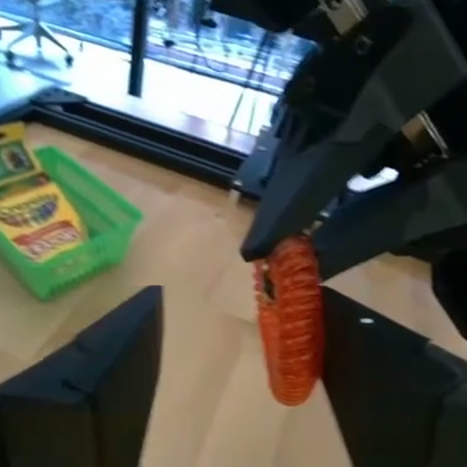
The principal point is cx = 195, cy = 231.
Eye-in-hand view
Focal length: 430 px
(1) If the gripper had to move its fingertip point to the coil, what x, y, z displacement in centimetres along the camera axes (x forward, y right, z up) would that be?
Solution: (-0.3, 1.2, 1.4)
